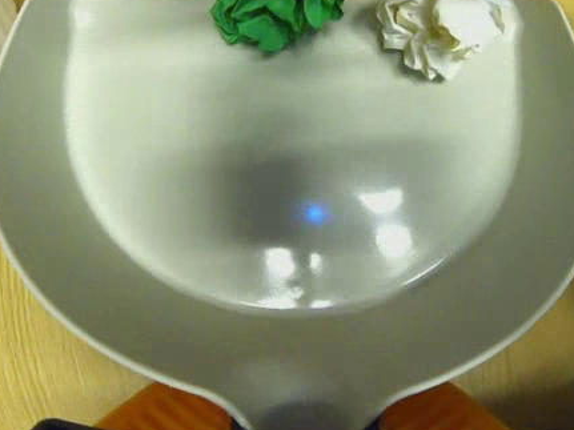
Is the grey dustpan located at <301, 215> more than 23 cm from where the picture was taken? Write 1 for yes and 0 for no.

0

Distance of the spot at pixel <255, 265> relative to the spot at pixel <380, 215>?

Somewhere around 4.4 cm.

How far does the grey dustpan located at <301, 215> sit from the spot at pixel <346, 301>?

They're about 3.4 cm apart.

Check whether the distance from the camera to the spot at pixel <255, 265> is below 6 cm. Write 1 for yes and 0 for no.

0

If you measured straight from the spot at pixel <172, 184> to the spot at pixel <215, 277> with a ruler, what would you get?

~3.7 cm

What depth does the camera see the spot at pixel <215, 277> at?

The spot at pixel <215, 277> sits about 13.0 cm away.

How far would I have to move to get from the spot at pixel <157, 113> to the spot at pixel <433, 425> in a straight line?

About 13.3 cm, straight-line.

